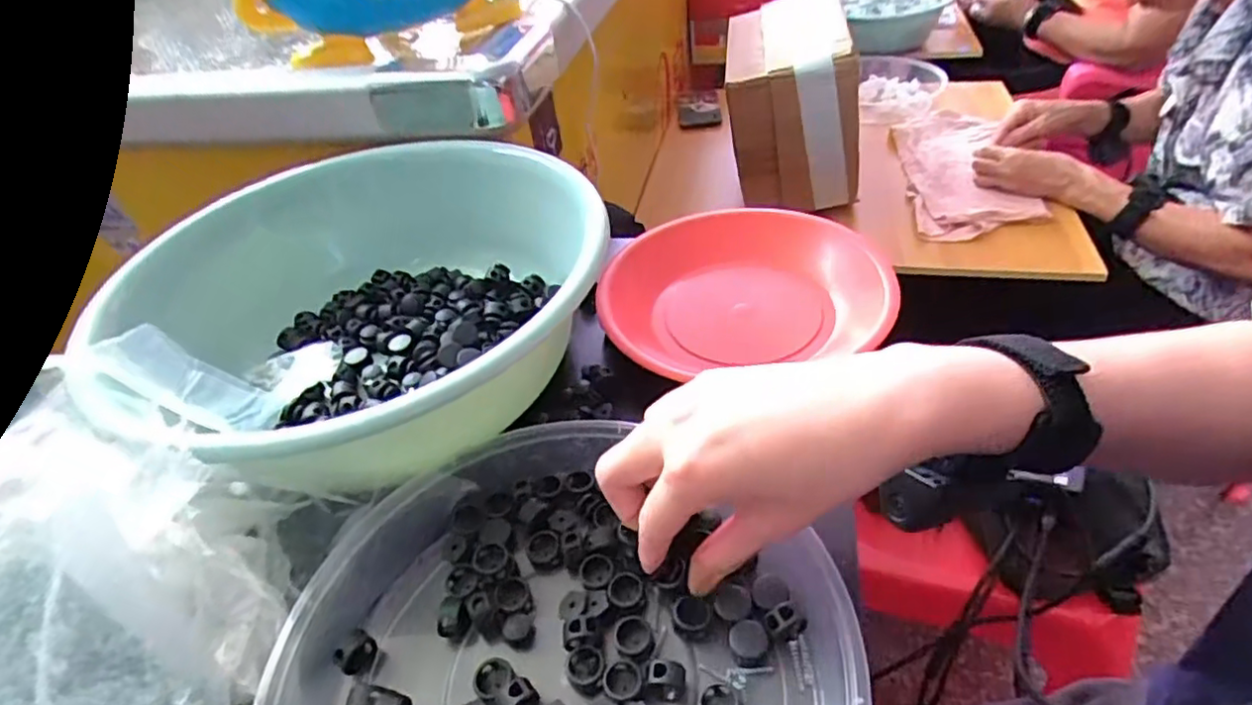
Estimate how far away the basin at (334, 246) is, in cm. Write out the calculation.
Edges: (76, 406), (610, 228)
Real span ≈ 37.2 cm
Apparent span = √((610 - 76)² + (406 - 228)²) = 563 px
Focal length ≈ 640 px
Depth = focal length · real span / apparent span = 640 · 37.2 / 563 = 42.3 cm
